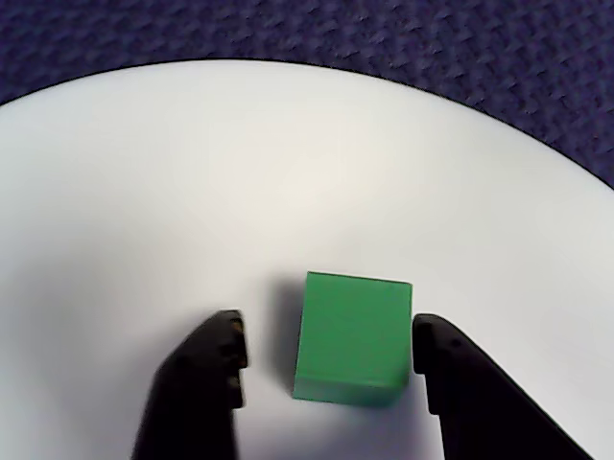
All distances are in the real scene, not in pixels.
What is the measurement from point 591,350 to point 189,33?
14.0 cm

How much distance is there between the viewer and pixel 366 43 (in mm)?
145

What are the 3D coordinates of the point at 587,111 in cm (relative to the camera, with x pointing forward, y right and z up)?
(13.5, 7.1, 3.4)

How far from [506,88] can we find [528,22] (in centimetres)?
2.6

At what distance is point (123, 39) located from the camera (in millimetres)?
133

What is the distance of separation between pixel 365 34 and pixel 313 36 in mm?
15

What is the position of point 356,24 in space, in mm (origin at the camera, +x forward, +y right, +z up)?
(146, 3, 60)

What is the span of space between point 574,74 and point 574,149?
0.97 inches

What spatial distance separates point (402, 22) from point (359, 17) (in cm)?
1.3

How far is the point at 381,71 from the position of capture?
144 millimetres

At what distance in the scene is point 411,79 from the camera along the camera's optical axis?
0.144 meters

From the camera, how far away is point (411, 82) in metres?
0.143

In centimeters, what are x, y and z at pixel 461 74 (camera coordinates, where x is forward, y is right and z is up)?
(14.2, 3.3, 4.4)

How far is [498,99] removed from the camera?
0.139 meters

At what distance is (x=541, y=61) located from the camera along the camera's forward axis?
13.9 cm

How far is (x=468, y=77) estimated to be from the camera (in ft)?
0.465

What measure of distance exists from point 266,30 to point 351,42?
0.025 metres

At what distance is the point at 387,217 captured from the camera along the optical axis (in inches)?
4.74
